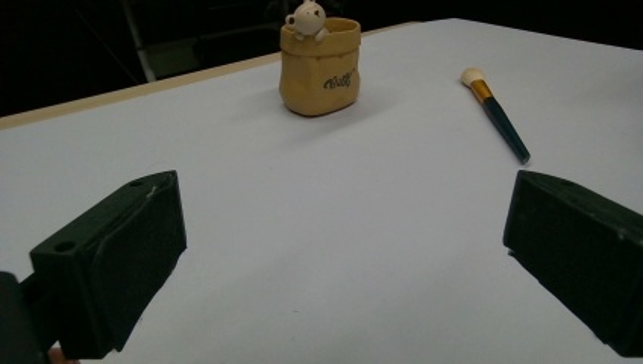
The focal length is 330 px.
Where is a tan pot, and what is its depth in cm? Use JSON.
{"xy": [319, 70], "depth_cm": 30.3}
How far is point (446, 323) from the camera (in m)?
0.157
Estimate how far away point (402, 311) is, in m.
0.162
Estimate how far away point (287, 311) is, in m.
0.164
